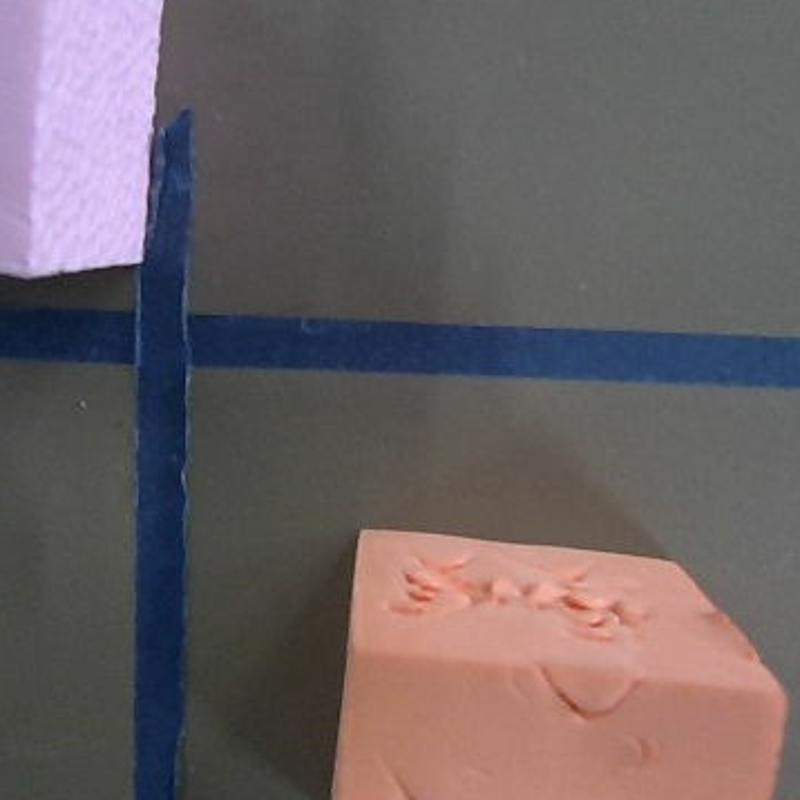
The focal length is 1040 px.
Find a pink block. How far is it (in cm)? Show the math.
Position in the image: (562, 722)
Edges: (343, 711), (779, 755)
Size in pixels = √((779 - 343)² + (755 - 711)²) = 438 px
Physical size ≈ 6.0 cm
Distance from the camera = focal length × physical size / size in pixels = 1040 × 6.0 / 438 = 14.2 cm
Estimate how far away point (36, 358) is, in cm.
18.9
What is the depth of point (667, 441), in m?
0.199
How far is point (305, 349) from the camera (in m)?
0.192
